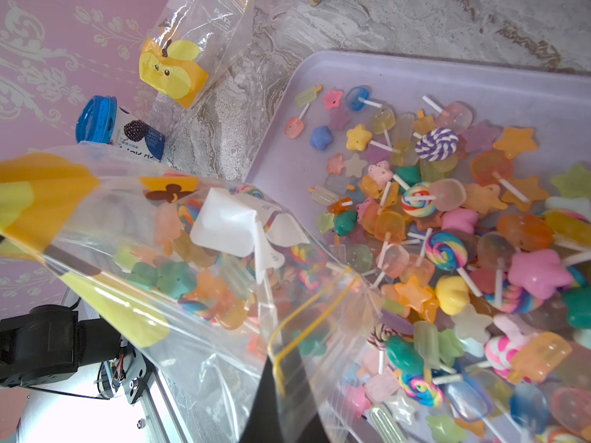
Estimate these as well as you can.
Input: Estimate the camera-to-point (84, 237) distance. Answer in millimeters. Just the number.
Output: 94
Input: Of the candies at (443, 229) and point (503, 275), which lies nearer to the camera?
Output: point (503, 275)
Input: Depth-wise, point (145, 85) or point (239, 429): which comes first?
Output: point (239, 429)
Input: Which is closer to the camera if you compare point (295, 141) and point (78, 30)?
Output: point (295, 141)
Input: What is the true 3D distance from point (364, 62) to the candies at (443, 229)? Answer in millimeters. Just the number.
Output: 172
